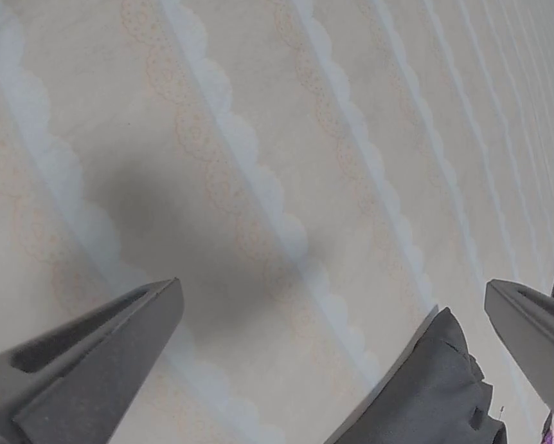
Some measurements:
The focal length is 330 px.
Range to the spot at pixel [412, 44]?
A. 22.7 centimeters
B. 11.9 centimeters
A
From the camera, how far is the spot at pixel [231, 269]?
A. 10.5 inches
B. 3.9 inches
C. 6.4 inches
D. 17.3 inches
C
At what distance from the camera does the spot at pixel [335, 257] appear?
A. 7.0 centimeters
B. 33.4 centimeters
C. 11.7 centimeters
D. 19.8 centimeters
D
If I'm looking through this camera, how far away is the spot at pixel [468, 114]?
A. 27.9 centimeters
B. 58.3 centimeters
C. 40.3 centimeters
A
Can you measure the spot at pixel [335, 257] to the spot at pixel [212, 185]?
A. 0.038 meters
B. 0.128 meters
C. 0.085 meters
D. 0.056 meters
C
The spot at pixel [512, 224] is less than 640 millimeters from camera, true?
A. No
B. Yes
B
